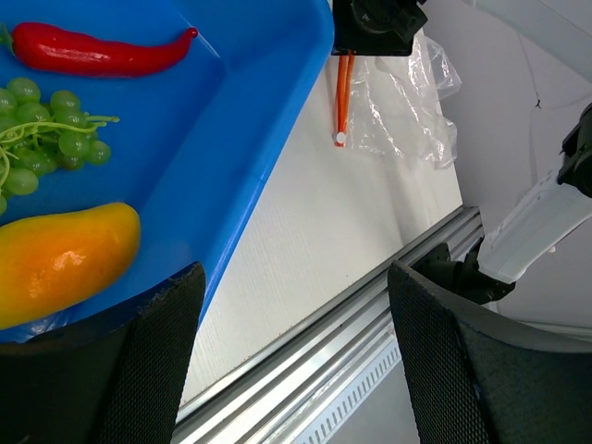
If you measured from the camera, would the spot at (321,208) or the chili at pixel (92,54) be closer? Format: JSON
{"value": "chili at pixel (92,54)"}
